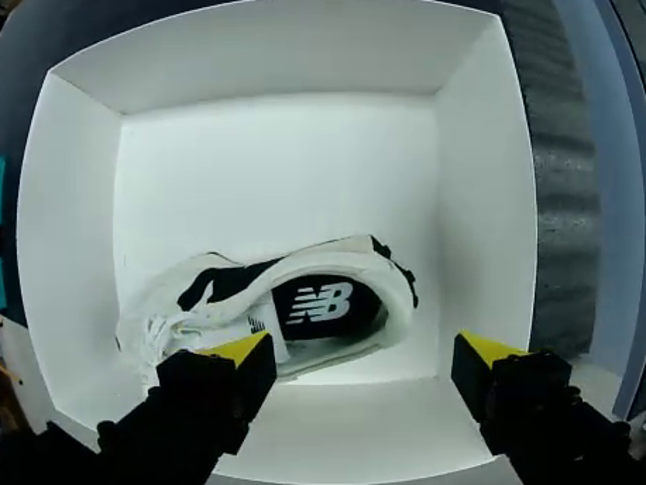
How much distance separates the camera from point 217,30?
16.2 cm

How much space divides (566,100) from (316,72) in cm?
32.4

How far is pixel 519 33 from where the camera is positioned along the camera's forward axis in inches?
10.13

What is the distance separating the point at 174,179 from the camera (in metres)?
0.283

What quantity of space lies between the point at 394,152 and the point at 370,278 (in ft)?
0.479

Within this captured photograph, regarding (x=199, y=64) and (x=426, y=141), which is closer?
(x=199, y=64)

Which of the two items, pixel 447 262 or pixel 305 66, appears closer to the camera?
pixel 305 66

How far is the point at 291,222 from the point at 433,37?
0.200 m

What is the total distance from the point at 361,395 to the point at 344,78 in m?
0.299

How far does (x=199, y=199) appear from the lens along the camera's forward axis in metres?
0.282

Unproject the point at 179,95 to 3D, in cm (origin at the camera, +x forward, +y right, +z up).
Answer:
(25.9, -15.6, 14.8)

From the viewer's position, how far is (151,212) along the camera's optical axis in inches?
11.25

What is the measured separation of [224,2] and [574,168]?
49.8cm

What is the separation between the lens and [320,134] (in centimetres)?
27.4

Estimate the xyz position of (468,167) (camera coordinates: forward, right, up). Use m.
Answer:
(0.206, 0.113, 0.058)

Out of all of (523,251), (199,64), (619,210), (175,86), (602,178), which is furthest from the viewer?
(619,210)

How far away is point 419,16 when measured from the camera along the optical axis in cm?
14.3

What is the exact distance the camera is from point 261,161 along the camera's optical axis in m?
0.278

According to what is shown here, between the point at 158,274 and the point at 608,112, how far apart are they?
65.4cm

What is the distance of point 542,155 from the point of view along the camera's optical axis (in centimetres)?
26.4

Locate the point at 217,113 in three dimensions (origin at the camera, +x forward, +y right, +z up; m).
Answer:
(0.279, -0.114, 0.132)

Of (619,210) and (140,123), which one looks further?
(619,210)

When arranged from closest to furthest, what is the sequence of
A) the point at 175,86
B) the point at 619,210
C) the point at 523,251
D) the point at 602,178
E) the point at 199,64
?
the point at 523,251 → the point at 199,64 → the point at 175,86 → the point at 602,178 → the point at 619,210
